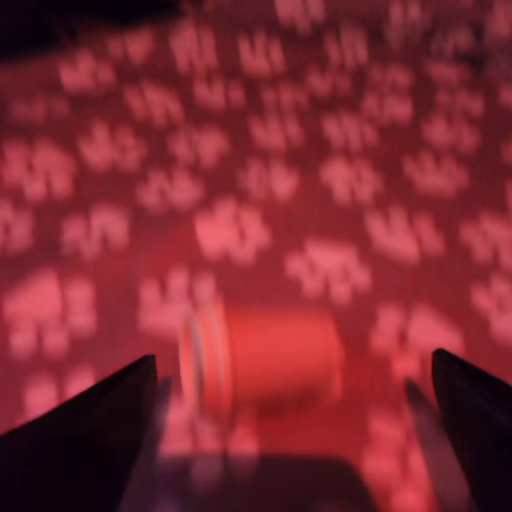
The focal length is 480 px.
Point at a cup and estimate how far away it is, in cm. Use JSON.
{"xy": [251, 362], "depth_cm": 13.0}
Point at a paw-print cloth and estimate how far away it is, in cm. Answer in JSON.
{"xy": [130, 176], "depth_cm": 23.1}
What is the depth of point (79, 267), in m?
0.187
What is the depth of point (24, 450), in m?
0.082
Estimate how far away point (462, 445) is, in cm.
10.9
